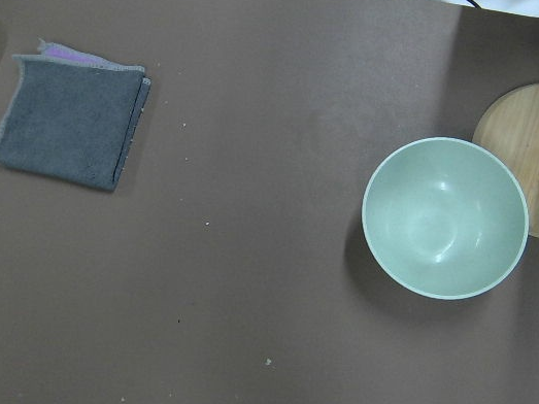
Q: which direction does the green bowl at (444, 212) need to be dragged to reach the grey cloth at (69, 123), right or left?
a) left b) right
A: a
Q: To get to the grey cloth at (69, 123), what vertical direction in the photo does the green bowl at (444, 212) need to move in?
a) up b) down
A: a
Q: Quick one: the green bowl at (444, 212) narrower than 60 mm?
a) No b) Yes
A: a
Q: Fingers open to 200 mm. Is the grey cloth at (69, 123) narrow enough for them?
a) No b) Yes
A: b
